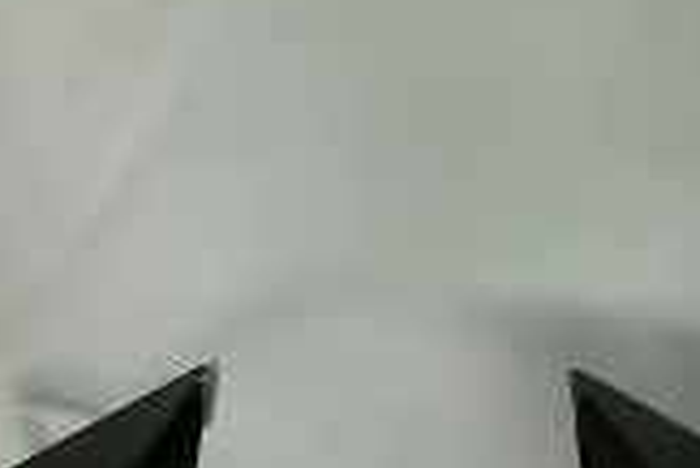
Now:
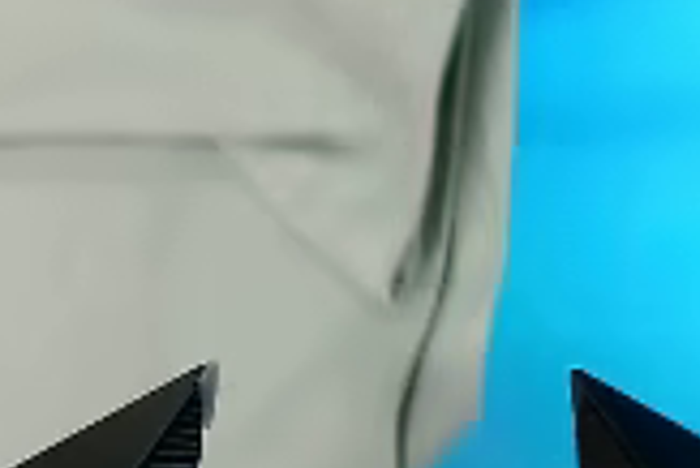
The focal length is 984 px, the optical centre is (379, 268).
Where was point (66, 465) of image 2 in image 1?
on the gripper
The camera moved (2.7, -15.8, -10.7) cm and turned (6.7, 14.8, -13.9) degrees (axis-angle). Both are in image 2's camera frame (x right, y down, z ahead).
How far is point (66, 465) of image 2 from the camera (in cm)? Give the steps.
In image 1: it moves with the camera, so can't triangulate
Estimated depth ≈ 14.7 cm
